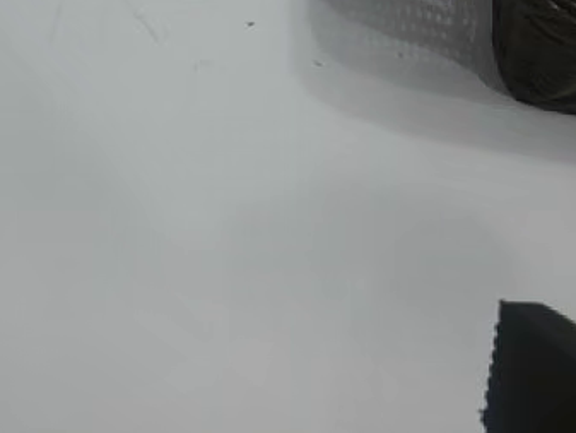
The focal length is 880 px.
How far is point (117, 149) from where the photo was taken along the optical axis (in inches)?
16.04

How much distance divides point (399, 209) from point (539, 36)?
99mm

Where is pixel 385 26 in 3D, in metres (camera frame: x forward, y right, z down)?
(0.465, 0.051, -0.100)

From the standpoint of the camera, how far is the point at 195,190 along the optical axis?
405 mm

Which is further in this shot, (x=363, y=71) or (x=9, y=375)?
(x=363, y=71)

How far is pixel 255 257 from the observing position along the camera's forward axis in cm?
39.5

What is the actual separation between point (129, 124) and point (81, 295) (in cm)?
8.8

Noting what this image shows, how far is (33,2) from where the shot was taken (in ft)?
1.43

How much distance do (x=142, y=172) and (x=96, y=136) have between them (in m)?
0.03

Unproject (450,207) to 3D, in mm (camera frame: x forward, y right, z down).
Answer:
(423, 76, -4)

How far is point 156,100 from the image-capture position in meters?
0.42

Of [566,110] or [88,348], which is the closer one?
[88,348]

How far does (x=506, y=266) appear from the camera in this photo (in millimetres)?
414

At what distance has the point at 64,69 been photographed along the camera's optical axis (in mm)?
422

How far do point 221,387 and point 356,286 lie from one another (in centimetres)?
7.6

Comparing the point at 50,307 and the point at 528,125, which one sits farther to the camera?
the point at 528,125

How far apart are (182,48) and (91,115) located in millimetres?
60

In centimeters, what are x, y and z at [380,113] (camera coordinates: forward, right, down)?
(44.1, 4.5, -5.1)

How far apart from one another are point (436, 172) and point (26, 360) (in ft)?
0.68

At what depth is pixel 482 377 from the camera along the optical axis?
1.277 ft

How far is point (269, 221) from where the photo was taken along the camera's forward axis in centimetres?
40.4
